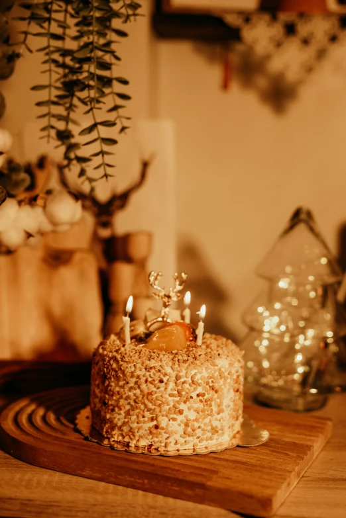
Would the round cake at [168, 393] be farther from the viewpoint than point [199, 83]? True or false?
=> false
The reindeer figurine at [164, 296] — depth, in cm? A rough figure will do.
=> 100 centimetres
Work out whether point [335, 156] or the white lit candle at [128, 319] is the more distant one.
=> point [335, 156]
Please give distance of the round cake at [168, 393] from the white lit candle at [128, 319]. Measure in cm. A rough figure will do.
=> 10 centimetres
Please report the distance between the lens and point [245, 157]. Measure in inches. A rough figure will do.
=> 52 inches
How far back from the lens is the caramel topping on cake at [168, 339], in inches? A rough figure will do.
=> 38 inches
